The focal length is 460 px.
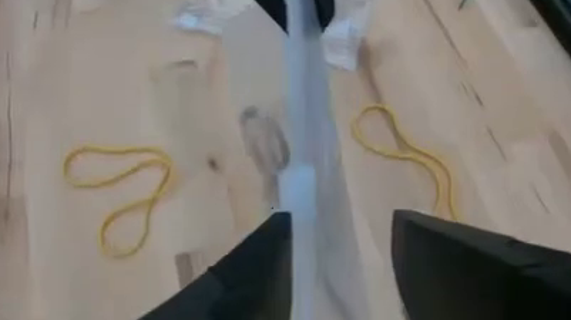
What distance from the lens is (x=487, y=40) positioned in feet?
1.31

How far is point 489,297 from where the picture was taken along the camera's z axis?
0.07 meters

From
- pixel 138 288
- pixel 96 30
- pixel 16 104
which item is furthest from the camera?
pixel 96 30

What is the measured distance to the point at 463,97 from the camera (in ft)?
1.22

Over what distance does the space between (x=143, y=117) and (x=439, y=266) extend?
309 mm

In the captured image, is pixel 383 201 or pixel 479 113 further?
pixel 479 113

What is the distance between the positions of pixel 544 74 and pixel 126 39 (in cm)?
35.6

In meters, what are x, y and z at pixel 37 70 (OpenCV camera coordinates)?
(-0.196, -0.071, 0.366)

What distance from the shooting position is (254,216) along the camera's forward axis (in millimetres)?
319

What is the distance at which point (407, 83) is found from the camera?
374 millimetres

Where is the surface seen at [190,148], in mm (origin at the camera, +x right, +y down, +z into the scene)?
(-70, -8, 340)

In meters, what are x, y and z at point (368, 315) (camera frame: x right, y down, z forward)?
(0.052, 0.098, 0.291)

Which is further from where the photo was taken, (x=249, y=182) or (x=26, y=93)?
(x=26, y=93)

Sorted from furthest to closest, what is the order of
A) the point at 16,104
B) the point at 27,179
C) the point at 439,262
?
1. the point at 16,104
2. the point at 27,179
3. the point at 439,262

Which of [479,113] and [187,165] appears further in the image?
[479,113]

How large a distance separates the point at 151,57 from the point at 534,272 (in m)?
0.36

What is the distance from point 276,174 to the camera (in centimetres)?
33.4

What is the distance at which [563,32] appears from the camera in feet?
1.31

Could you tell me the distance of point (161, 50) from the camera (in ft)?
1.24

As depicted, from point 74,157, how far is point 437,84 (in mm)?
286

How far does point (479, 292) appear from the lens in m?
0.07

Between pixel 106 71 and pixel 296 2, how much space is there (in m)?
0.29

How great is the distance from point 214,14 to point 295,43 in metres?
0.30
